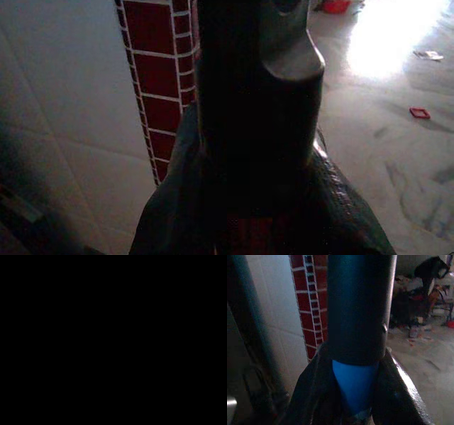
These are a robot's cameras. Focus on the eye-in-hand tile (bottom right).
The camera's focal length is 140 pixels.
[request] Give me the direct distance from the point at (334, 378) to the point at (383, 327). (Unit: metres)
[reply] 0.029
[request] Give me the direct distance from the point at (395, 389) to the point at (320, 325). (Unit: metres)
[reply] 0.308
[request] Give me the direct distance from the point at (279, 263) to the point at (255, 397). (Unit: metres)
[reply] 0.557
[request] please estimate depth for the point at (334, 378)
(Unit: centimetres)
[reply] 6.0
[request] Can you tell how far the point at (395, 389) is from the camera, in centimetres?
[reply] 5.7
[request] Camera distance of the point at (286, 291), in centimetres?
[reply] 34.8
